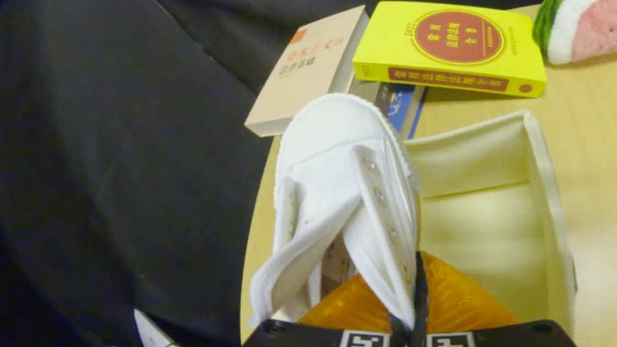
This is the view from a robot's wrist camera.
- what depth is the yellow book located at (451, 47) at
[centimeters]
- Roughly 32.8 centimeters.
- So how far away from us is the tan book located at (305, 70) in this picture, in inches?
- 17.1 inches.
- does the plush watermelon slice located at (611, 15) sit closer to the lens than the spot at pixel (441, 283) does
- No
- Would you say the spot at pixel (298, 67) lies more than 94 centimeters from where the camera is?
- No
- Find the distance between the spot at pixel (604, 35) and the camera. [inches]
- Estimated at 7.4 inches.
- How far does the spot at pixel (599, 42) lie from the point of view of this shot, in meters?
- That's 0.202 meters.
